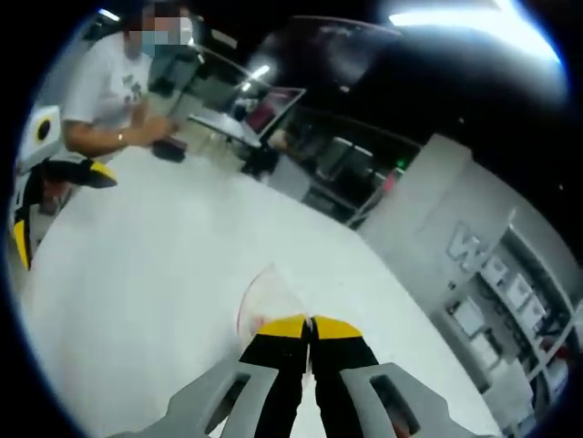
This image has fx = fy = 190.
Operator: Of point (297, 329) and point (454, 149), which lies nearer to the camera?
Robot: point (297, 329)
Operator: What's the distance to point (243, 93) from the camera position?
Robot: 307.9 cm
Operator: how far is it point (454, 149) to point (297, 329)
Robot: 305.1 cm
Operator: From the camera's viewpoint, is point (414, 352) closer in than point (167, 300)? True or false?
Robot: false
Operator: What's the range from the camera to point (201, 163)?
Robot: 51.3 cm
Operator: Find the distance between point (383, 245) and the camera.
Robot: 245.6 cm
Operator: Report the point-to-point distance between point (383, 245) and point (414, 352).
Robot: 221.3 cm
